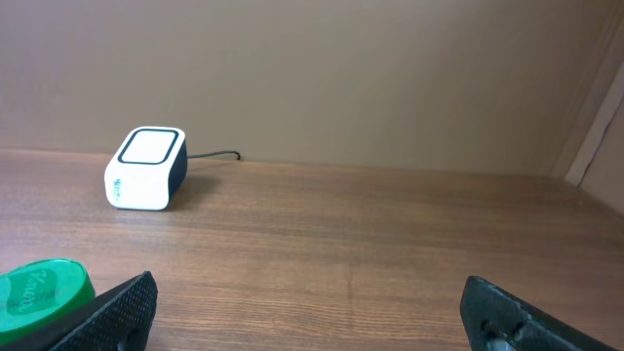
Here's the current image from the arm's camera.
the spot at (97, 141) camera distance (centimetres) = 62.0
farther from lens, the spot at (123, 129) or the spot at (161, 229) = spot at (123, 129)
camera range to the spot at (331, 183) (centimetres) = 56.7
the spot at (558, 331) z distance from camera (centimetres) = 6.2
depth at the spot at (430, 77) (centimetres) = 56.4
